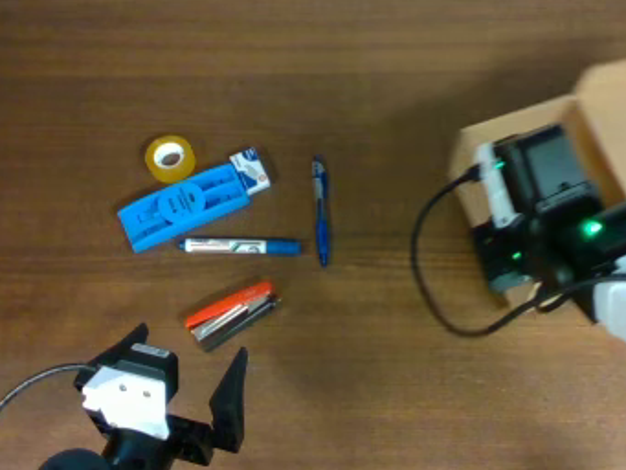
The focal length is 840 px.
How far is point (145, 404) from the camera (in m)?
0.700
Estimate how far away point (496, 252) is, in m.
0.758
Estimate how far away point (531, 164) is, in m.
0.630
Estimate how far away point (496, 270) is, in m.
0.759
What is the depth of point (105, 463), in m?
0.598
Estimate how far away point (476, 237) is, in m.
0.755
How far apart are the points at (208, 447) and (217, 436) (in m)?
0.012
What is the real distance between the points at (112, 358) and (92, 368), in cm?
1.9
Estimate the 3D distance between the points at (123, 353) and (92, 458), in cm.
16.1
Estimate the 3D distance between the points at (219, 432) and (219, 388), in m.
0.040
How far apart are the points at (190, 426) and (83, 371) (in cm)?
11.2
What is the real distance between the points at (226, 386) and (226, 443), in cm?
5.7
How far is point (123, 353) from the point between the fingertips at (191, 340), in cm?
6.1
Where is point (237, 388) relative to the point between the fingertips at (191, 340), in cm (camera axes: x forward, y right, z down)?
-2.2, 4.6, 4.0
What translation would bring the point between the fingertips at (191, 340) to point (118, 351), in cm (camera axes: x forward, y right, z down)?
-2.9, -5.9, 0.6
